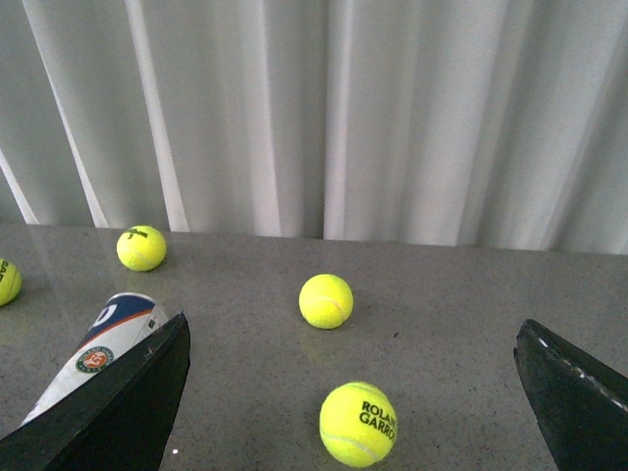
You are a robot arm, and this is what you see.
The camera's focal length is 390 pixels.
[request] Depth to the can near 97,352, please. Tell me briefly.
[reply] Looking through the camera, the can near 97,352 is about 34.4 centimeters away.
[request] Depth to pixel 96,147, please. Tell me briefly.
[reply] Looking through the camera, pixel 96,147 is about 62.8 centimeters away.
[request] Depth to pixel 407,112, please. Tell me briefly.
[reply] Looking through the camera, pixel 407,112 is about 58.7 centimeters away.
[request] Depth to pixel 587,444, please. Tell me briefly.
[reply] Looking through the camera, pixel 587,444 is about 7.7 centimeters away.
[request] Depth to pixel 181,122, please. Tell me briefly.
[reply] Looking through the camera, pixel 181,122 is about 59.3 centimeters away.
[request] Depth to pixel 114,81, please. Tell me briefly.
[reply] Looking through the camera, pixel 114,81 is about 58.9 centimeters away.
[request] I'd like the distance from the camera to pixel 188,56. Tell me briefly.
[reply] Pixel 188,56 is at a depth of 55.3 centimeters.
